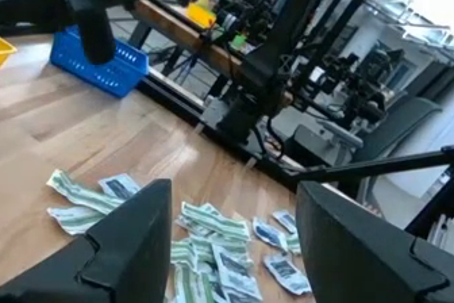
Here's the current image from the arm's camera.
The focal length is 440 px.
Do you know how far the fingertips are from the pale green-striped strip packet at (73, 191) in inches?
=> Something like 12.9 in.
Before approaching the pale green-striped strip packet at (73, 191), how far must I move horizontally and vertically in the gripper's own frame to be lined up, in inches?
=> It's 4.9 in to the left and 5.5 in down.
